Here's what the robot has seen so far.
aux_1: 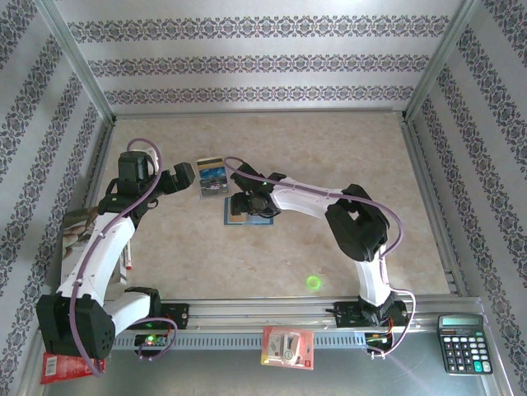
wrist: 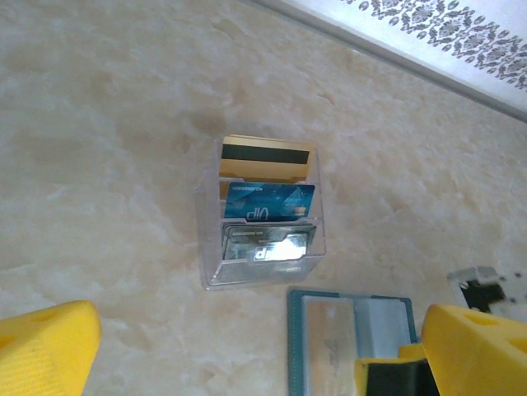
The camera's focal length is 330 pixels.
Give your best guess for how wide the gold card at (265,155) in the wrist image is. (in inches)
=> Width-wise, the gold card at (265,155) in the wrist image comes in at 1.5 inches.
